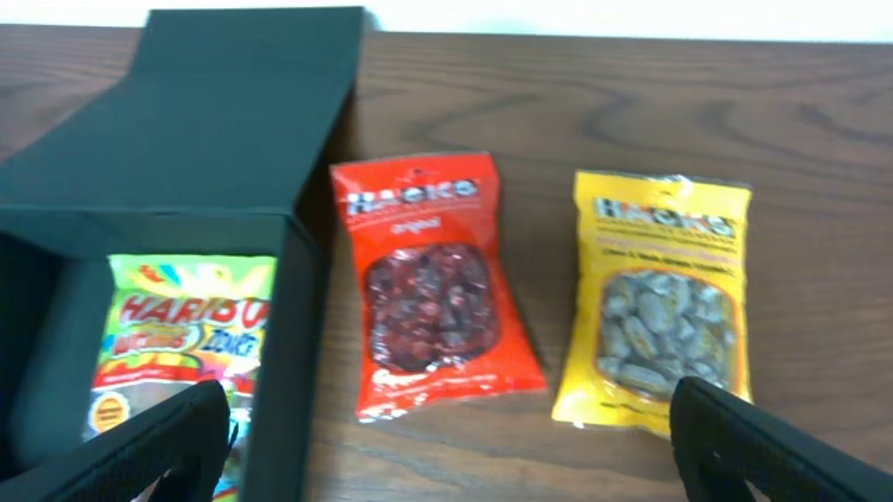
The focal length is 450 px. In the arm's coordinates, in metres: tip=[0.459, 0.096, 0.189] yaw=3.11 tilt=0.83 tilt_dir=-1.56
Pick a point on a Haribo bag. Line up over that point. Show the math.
Haribo bag: pixel (444, 340)
Spot straight below the gripper: (459, 432)
Gap right in the picture: about -0.009 m
Gap up in the picture: about 0.051 m
Picture right, in the arm's axes = (cos(yaw), sin(yaw)) = (cos(3.11), sin(3.11)) = (-1.000, 0.032)
Picture up, in the arm's axes = (-sin(yaw), cos(yaw)) = (-0.032, -1.000)
Move = gap right * picture right + gap up * picture up = -0.009 * (-1.000, 0.032) + 0.051 * (-0.032, -1.000) = (0.007, -0.051) m
Target = tip + move = (0.459, 0.096) + (0.007, -0.051) = (0.466, 0.045) m
Length of the move = sqrt(0.007^2 + (-0.051)^2) = 0.051 m
Lined up to begin with (within 0.02 m)? 0.051 >= 0.02, so no
